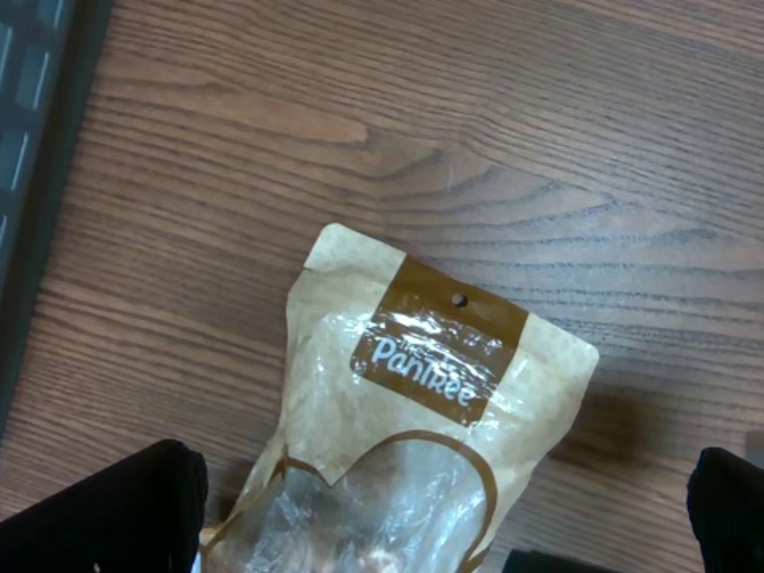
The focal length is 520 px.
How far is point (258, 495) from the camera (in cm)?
24.0
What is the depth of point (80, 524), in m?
0.067
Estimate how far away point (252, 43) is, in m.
0.266
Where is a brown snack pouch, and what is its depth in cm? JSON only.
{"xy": [436, 381], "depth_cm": 25.1}
